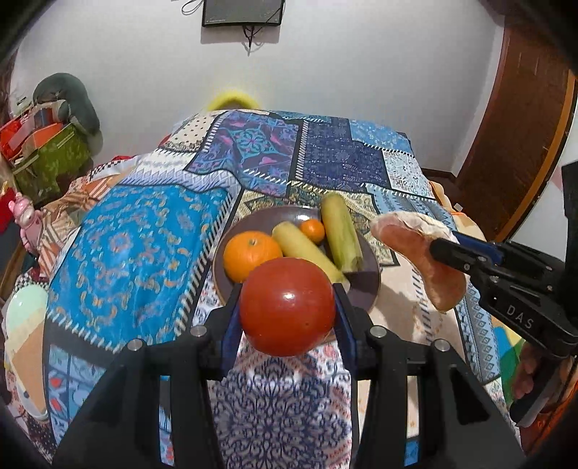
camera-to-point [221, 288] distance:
8.6 inches
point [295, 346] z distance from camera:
3.5 inches
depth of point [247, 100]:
41.8 inches
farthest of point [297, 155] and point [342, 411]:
point [297, 155]
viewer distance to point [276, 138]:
18.7 inches
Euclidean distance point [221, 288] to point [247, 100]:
46.0 inches
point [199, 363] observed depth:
2.4 inches
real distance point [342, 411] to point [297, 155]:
17.9 inches
